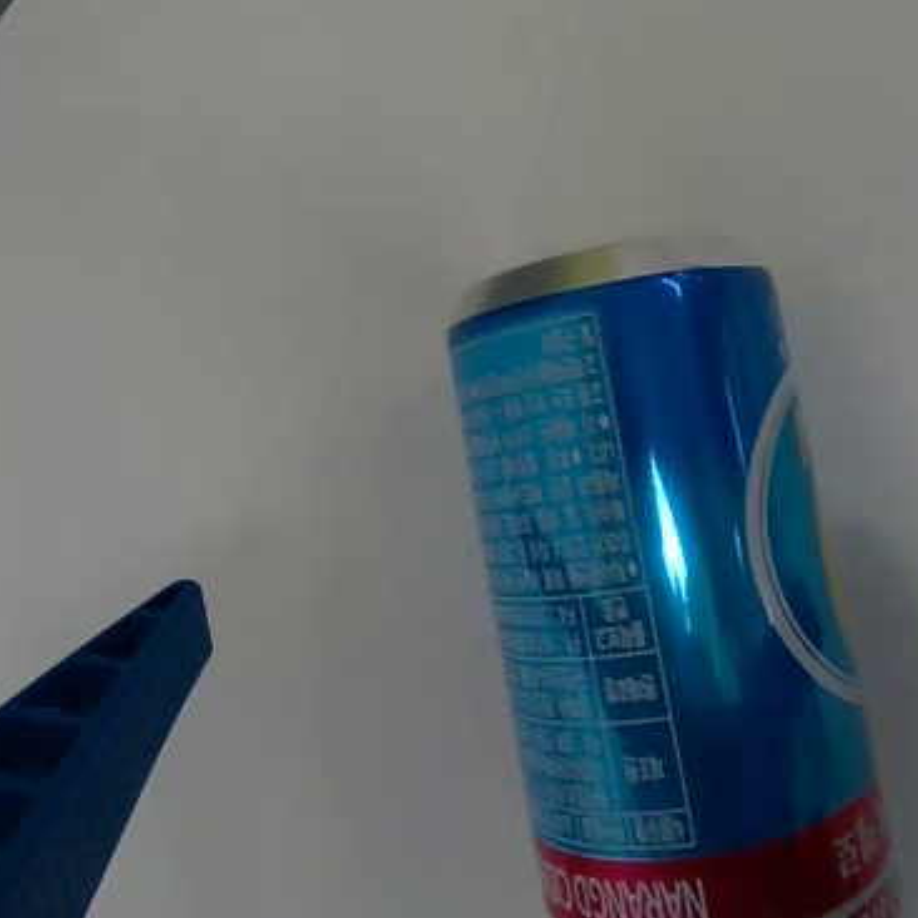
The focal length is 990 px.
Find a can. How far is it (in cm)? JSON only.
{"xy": [713, 849], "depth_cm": 12.6}
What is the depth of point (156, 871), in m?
0.193
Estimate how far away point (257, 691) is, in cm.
19.3
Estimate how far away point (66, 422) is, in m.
0.208
